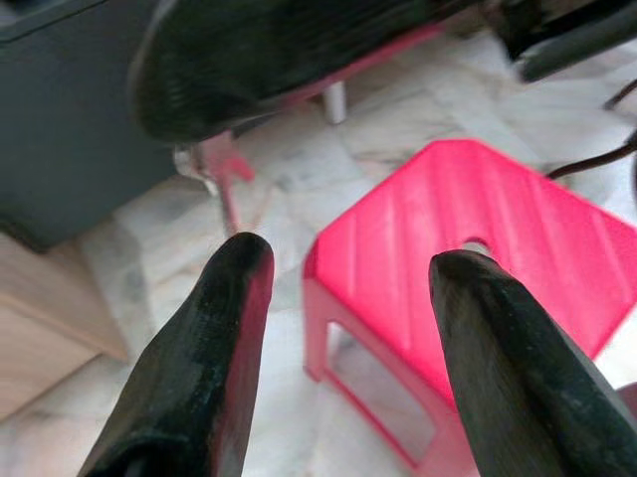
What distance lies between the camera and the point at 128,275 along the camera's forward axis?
95.2cm

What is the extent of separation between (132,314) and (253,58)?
3.067ft

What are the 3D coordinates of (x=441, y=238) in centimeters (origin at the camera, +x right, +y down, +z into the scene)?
(12.2, -0.1, 40.9)

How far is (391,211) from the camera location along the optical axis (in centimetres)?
43.6

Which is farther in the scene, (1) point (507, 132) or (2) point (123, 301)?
(1) point (507, 132)

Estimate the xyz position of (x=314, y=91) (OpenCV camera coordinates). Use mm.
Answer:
(-1, -31, 85)

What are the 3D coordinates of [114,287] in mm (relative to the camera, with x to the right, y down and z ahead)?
(-480, 114, 939)

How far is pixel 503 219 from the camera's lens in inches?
16.30

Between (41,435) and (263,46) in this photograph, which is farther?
(41,435)

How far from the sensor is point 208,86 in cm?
8.4

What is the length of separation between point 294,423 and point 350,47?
771 millimetres

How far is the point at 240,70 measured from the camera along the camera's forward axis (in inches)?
3.15

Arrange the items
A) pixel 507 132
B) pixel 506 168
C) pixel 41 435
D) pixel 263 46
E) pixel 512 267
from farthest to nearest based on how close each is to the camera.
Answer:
pixel 507 132 > pixel 41 435 > pixel 506 168 > pixel 512 267 > pixel 263 46

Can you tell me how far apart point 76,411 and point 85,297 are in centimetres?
22.9

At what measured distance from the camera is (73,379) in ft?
2.76

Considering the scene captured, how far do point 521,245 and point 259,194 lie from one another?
74.8 centimetres

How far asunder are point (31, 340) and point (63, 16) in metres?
0.48

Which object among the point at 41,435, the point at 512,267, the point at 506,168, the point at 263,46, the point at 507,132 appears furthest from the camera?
the point at 507,132

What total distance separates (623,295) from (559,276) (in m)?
0.05

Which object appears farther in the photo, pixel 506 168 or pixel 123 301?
pixel 123 301

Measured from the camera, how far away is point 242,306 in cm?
7.0

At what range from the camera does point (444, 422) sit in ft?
1.18

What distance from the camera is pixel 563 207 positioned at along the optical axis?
1.354ft
